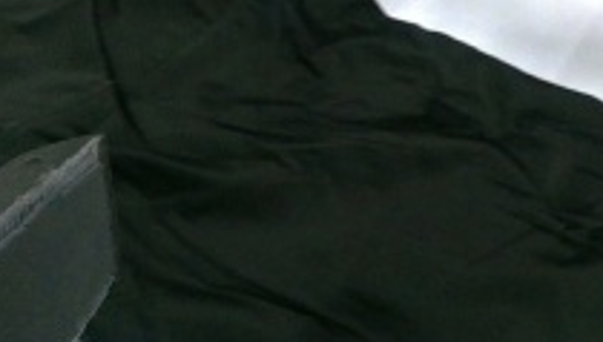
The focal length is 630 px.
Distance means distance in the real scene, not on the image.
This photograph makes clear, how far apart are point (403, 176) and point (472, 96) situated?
1.99 inches

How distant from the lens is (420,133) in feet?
0.797

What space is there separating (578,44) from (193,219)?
8.30 inches

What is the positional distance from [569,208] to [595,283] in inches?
1.19

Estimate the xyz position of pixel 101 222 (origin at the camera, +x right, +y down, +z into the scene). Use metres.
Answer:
(-0.026, 0.007, 0.086)

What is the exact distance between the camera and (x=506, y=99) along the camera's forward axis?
256mm

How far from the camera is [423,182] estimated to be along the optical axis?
233mm

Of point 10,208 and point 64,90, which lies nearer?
point 10,208

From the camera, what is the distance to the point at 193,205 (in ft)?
0.707

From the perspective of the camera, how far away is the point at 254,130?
9.20 inches

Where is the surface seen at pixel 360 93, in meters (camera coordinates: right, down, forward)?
(0.024, -0.031, 0.249)

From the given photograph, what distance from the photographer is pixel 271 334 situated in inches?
7.59

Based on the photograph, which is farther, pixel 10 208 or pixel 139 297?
pixel 139 297

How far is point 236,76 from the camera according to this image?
24.3cm

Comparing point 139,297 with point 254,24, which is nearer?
point 139,297

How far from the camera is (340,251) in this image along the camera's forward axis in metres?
0.214

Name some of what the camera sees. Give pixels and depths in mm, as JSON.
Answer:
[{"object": "wrinkled black garment", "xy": [331, 171], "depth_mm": 232}]

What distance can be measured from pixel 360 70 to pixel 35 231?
195 millimetres
